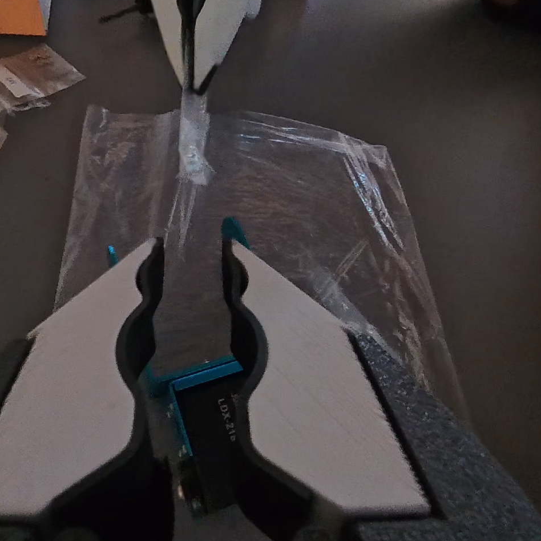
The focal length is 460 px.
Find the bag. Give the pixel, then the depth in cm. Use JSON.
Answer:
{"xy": [245, 191], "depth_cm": 24.4}

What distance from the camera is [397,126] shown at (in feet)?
0.977

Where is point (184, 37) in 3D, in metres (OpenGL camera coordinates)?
(-0.041, 0.104, -0.207)

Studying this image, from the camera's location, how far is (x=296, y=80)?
0.302 m

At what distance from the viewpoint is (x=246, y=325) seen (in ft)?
0.339

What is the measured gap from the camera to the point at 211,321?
0.659 ft

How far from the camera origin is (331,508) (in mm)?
64

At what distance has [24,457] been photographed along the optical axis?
0.063 meters

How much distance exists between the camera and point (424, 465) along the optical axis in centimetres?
7.3

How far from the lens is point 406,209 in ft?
0.864

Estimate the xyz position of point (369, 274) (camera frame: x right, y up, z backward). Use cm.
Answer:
(4.5, -0.3, -23.5)
